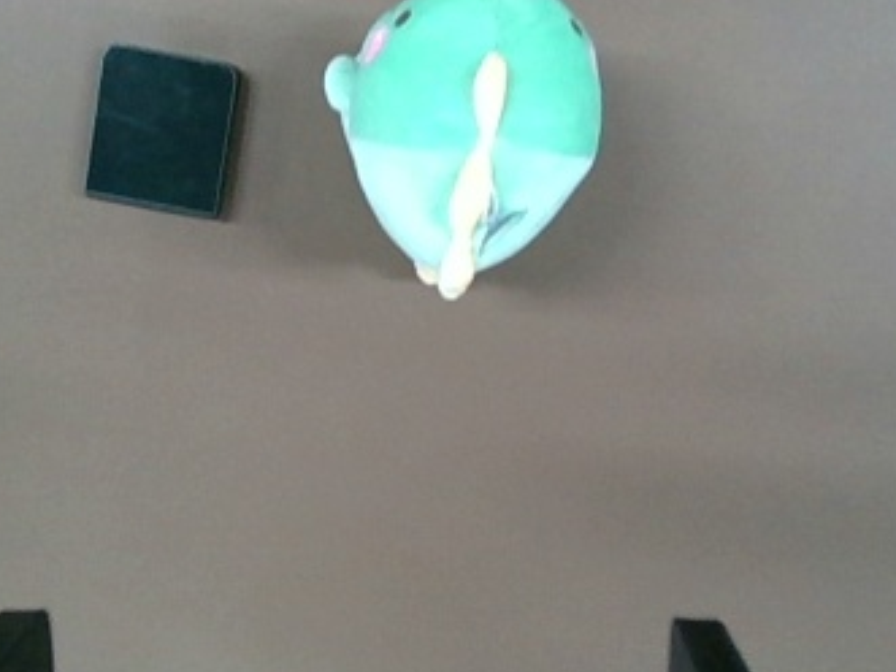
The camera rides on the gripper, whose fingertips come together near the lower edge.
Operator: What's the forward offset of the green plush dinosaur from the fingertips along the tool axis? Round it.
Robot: Roughly 24 cm.
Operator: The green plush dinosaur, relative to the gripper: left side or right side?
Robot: Right.
